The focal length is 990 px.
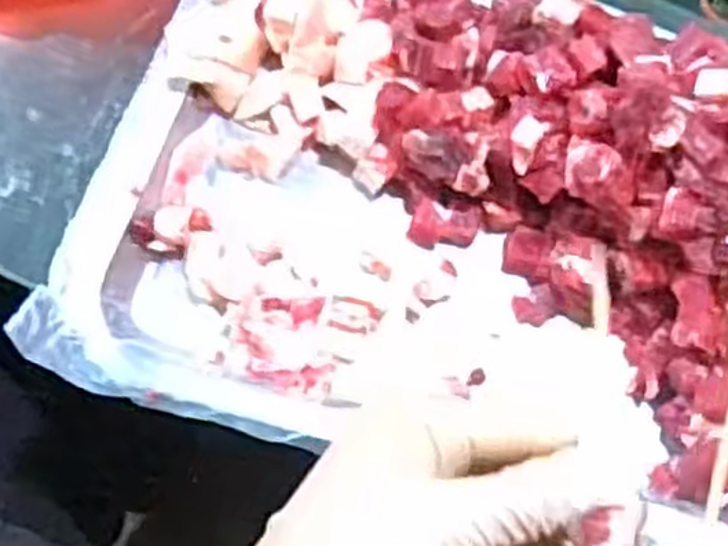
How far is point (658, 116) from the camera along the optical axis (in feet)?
1.123

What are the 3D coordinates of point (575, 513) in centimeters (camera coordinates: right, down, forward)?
(5.9, 6.7, 27.1)

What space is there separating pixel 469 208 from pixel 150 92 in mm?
137

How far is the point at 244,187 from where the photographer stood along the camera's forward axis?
15.96 inches

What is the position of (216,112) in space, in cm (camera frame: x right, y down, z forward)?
(-6.1, -6.8, 41.8)

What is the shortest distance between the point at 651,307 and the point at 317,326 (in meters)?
0.127

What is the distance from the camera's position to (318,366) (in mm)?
368

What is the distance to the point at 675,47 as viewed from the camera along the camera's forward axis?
375mm

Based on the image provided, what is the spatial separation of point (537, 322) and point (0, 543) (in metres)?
0.240

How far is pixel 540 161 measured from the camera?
376mm

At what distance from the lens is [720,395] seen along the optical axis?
34.7 cm

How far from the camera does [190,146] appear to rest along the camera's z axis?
1.335 feet

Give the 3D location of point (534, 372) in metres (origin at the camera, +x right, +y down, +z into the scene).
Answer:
(0.067, 0.038, 0.379)

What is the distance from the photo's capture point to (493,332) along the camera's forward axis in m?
0.384

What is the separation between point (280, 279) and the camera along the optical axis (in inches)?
15.15

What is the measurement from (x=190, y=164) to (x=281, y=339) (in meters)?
0.087

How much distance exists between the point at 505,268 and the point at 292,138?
0.102 metres
